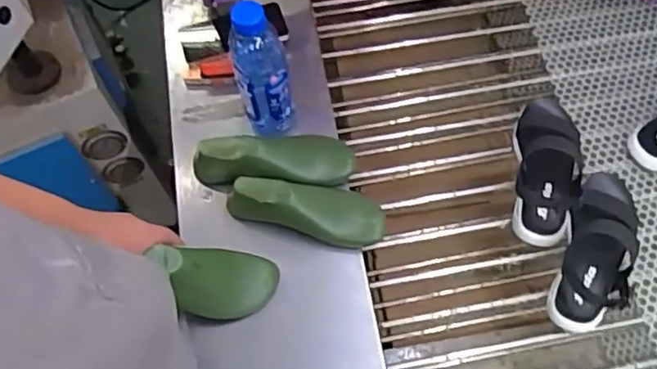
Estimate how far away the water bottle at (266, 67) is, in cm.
82.0
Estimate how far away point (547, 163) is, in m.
0.833
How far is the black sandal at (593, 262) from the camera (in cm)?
83.4
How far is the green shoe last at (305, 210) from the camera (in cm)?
82.7
